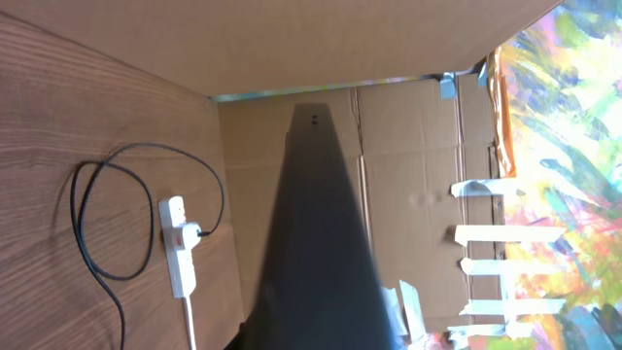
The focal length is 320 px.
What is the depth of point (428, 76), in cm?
94.1
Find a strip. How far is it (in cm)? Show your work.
Pixel: (469, 232)
Edge pixels: (455, 235), (560, 235)
Size in pixels = 560 − 455 = 105 px
Physical size ≈ 30.9 cm
Depth = focal length × physical size / size in pixels = 320 × 30.9 / 105 = 94.2 cm
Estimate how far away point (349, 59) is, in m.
0.705
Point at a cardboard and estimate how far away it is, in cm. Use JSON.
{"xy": [236, 47], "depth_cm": 54.6}
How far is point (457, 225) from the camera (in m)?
0.957
